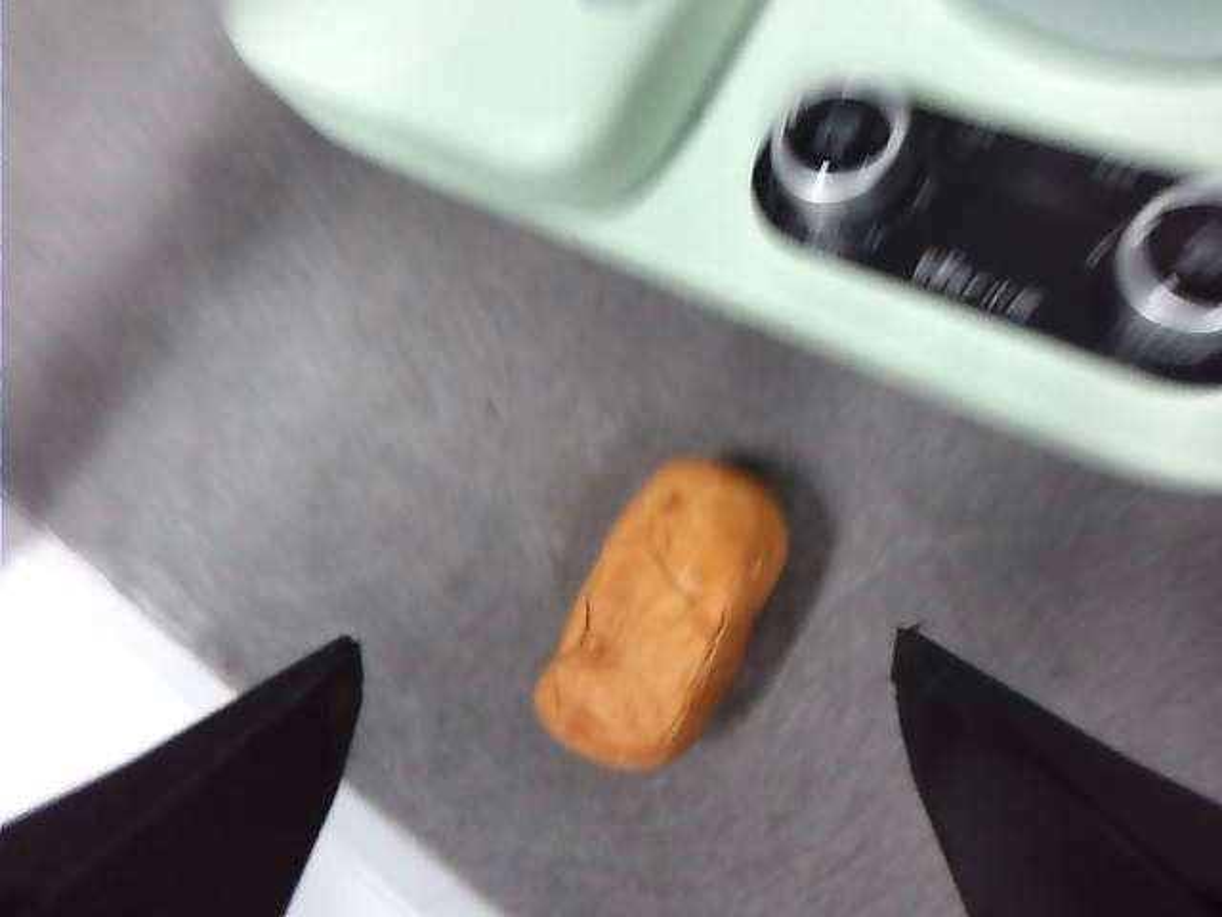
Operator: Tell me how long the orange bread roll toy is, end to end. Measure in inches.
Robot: about 3.6 inches
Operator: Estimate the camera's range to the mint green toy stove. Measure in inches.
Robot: about 8.3 inches
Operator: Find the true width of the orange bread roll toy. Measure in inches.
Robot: about 2.0 inches
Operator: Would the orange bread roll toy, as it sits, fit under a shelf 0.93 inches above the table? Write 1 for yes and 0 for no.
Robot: 0
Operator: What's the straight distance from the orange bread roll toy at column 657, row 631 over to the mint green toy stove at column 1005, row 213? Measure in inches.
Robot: about 5.4 inches
